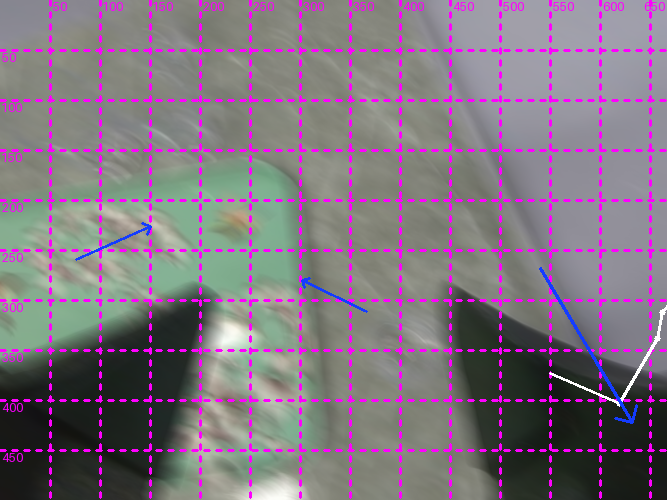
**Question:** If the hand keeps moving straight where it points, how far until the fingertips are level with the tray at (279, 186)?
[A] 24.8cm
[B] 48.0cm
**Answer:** A

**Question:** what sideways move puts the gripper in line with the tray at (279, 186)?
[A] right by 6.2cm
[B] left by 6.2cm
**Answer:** B

